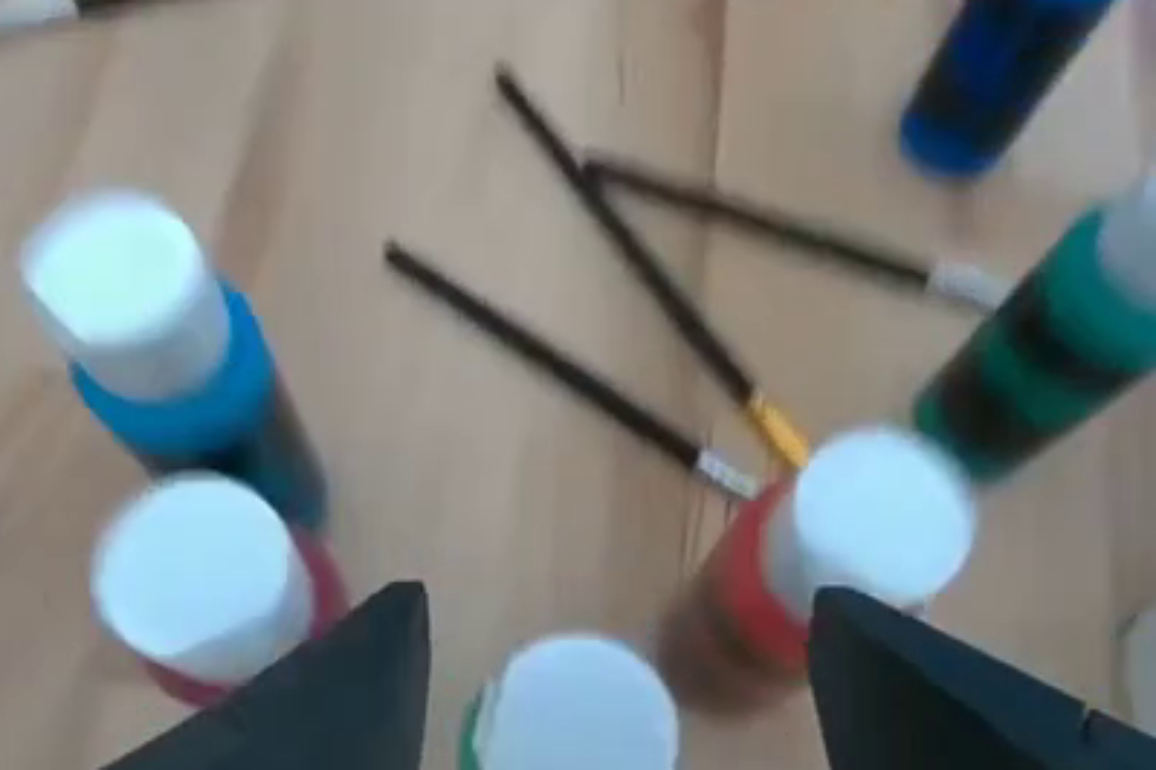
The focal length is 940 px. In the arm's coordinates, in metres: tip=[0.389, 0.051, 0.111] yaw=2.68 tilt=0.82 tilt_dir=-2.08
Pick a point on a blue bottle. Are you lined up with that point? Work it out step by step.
Blue bottle: pixel (152, 325)
Going straight down, the gripper lands at: (620, 712)
Offset right in the picture ≈ -0.069 m
Offset up in the picture ≈ 0.056 m
Picture right, in the arm's axes = (cos(yaw), sin(yaw)) = (cos(2.68), sin(2.68)) = (-0.895, 0.445)
Picture up, in the arm's axes = (-sin(yaw), cos(yaw)) = (-0.445, -0.895)
Move = offset right · picture right + offset up · picture up = -0.069 · (-0.895, 0.445) + 0.056 · (-0.445, -0.895) = (0.037, -0.081) m
Goal = tip + move = (0.389, 0.051) + (0.037, -0.081) = (0.426, -0.030) m
Length of the move = √(0.037² + (-0.081)²) = 0.089 m
Lined up (within 0.02 m)? 0.089 ≥ 0.02, so no
